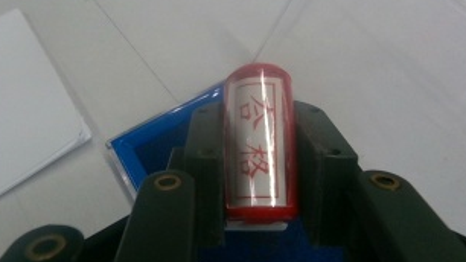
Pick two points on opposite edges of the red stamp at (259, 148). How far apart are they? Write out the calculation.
Physical size: about 4.4 cm
Endpoints: (257, 63), (262, 223)
Size in the image = sqrt((262 - 257)^2 + (223 - 63)^2) = 160 px
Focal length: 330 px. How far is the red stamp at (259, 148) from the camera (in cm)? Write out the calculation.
Depth = focal length * physical size / size in the image = 330 * 4.4 / 160 = 9.1 cm
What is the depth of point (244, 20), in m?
0.22
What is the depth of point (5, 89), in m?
0.18
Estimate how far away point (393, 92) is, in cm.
19.6
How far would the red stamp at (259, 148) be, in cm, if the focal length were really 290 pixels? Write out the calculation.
Depth = focal length * physical size / size in the image = 290 * 4.4 / 160 = 8.0 cm
